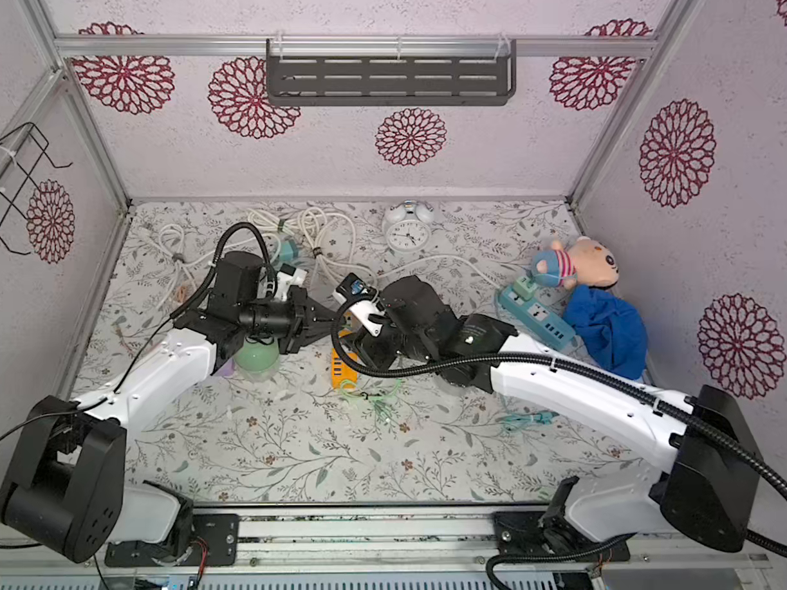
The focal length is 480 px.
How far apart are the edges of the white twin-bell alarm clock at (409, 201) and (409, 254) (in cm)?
13.0
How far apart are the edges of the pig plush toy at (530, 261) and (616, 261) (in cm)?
17.5
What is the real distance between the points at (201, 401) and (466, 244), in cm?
69.2
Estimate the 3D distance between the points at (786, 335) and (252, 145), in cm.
104.2
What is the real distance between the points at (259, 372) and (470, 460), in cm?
40.7
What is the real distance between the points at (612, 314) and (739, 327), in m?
0.193
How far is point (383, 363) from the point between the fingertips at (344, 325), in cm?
10.4
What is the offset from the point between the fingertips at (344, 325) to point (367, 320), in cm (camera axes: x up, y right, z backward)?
2.4, 2.9, 10.1
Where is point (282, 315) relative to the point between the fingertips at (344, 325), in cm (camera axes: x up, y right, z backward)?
2.4, -9.5, 5.7
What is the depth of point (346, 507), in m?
0.786
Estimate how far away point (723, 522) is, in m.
0.422
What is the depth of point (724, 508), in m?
0.413
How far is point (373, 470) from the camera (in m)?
0.828
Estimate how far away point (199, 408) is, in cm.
90.0
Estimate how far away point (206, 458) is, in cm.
83.9
